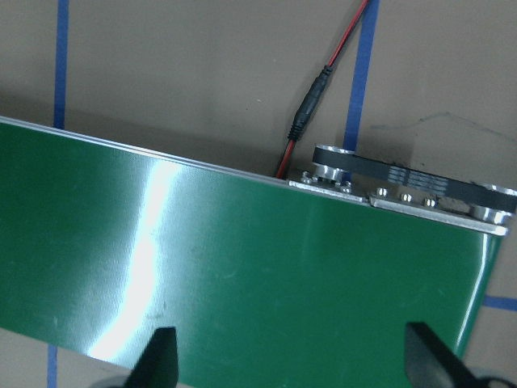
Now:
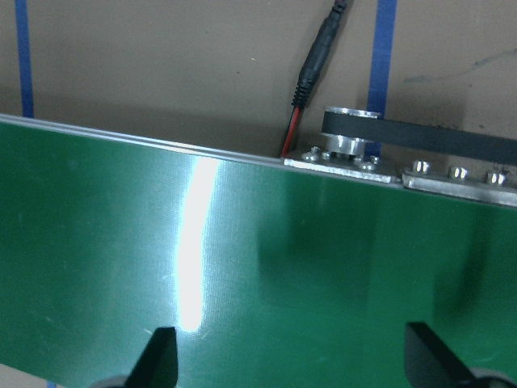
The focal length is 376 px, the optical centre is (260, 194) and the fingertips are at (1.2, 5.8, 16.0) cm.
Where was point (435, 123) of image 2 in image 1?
[391, 160]
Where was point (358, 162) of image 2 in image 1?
[338, 186]
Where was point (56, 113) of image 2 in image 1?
[85, 126]
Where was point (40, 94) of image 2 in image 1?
[73, 111]
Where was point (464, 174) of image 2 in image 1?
[410, 198]
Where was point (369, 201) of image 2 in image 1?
[345, 214]
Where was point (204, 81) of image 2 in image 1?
[218, 113]
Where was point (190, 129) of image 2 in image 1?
[203, 149]
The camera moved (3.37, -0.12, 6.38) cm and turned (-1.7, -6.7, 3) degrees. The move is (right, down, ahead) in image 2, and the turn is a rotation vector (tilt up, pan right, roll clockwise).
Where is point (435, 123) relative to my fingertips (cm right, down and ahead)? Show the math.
In image 1: (391, 160)
Lens distortion: small, but there's too little parallax to triangulate reliably
Depth by eye ≈ 20.9 cm
Right of the camera = (x - centre x) · depth / focal length = (435 - 260) · 20.9 / 376 = 9.7 cm
Down from the camera = (y - centre y) · depth / focal length = (123 - 194) · 20.9 / 376 = -3.9 cm
Offset = (right, down, depth) - fingertips = (9.7, -3.9, 20.9) - (1.2, 5.8, 16.0) = (8.5, -9.7, 4.9) cm
Between the fingers? no
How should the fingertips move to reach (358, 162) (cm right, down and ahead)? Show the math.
In image 1: (338, 186)
Lens distortion: small
Without the rotation = (338, 186) rotated by (1.7, 6.7, -3) degrees = (384, 169)
Shift in x = 384 - 358 = 26 px
Pixels from centre = 384 - 260 = 124 px
Depth = (focal length · move right - pixels from centre · move ahead) / shift = (376 · 3.37 - 124 · 6.38) / 26 = (1267.12 - 791.12) / 26 = 476 / 26 = 18.3 cm
Right of the camera = (x - centre x) · depth / focal length = (358 - 260) · 18.3 / 376 = 4.8 cm
Down from the camera = (y - centre y) · depth / focal length = (162 - 194) · 18.3 / 376 = -1.6 cm
Offset = (right, down, depth) - fingertips = (4.8, -1.6, 18.3) - (1.2, 5.8, 16.0) = (3.6, -7.4, 2.3) cm
Between the fingers? no
